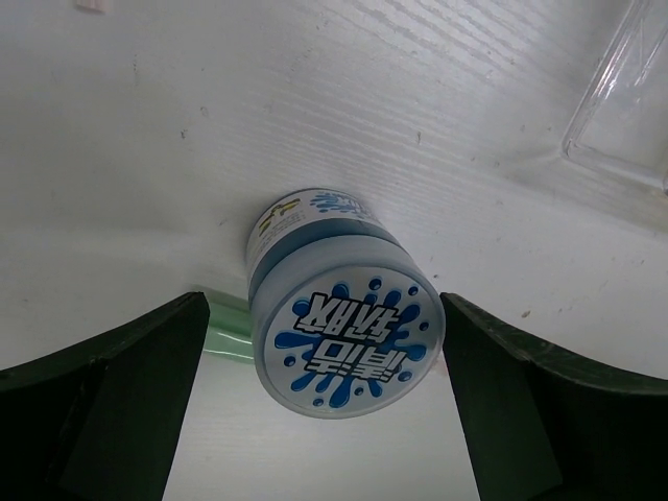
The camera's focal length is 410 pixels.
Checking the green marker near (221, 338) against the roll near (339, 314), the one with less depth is the roll.
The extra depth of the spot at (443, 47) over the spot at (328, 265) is 1.6 in.
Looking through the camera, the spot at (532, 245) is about 8.7 in away.
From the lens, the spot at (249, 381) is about 8.5 in away.
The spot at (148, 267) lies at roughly 6.9 in from the camera.
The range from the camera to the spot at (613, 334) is 10.6 in.
